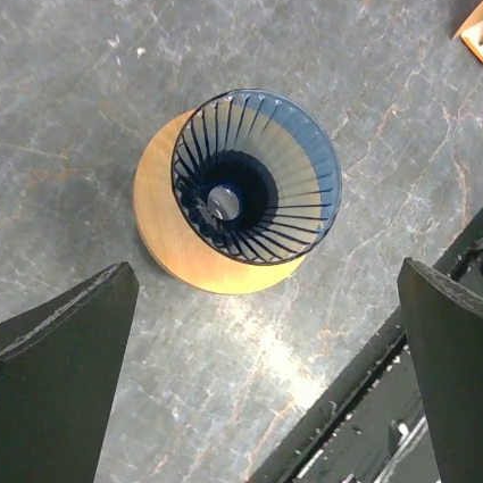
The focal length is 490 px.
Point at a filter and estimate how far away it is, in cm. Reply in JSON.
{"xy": [256, 169], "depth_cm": 31.4}
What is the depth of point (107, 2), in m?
0.45
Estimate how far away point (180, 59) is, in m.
0.47
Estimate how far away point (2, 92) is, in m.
0.40
